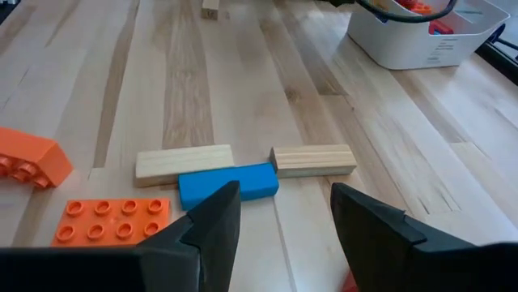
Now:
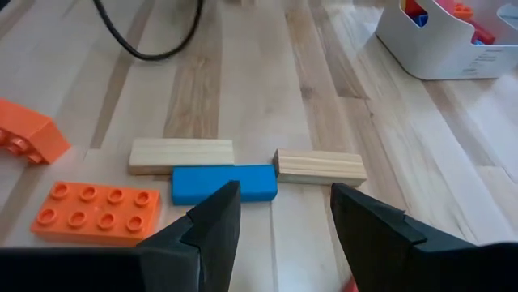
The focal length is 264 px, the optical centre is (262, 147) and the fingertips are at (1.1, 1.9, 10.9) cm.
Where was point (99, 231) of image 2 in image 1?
[118, 241]
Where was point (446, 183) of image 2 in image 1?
[427, 162]
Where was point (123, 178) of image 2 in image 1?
[131, 191]
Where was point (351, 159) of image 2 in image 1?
[340, 149]
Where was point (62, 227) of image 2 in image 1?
[82, 241]
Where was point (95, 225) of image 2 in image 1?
[114, 236]
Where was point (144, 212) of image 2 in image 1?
[159, 218]
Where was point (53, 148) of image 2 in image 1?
[58, 171]
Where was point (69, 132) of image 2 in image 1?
[71, 154]
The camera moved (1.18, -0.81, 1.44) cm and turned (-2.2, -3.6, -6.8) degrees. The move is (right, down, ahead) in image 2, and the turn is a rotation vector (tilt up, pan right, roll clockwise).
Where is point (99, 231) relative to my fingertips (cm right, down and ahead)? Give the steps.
Match in image 1: (118, 241)
Lens distortion: small
With the camera's turn undone = (118, 241) rotated by (2.2, 3.6, 6.8) degrees = (131, 211)
Shift in x = 131 - 99 = 32 px
Pixels from centre = 131 - 262 = -131 px
Depth = (focal length * move right - pixels from centre * move ahead) / shift = (264 * 1.18 - (-131) * 1.44) / 32 = (311.52 - (-188.64)) / 32 = 500.16 / 32 = 15.6 cm
Right of the camera ≈ -9.8 cm
Down from the camera ≈ 5.0 cm
From the fingertips = (right, down, depth) - fingertips = (-9.8, 5.0, 15.6) - (1.1, 1.9, 10.9) = (-10.9, 3.1, 4.7) cm
Between the fingers? no
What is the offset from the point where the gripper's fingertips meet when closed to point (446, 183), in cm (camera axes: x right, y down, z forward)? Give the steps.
Match in image 1: (427, 162)
Lens distortion: small
With the camera's turn undone = (427, 162) rotated by (2.2, 3.6, 6.8) degrees = (448, 173)
Shift in y = 173 - 183 = -10 px
Pixels from centre = 173 - 147 = 26 px
Depth = (focal length * move down - pixels from centre * move ahead) / shift = (264 * (-0.81) - 26 * 1.44) / (-10) = (-213.84 - 37.44) / (-10) = -251.28 / (-10) = 25.1 cm
Right of the camera ≈ 17.7 cm
Down from the camera ≈ 3.5 cm
From the fingertips = (right, down, depth) - fingertips = (17.7, 3.5, 25.1) - (1.1, 1.9, 10.9) = (16.6, 1.6, 14.2) cm
Between the fingers? no
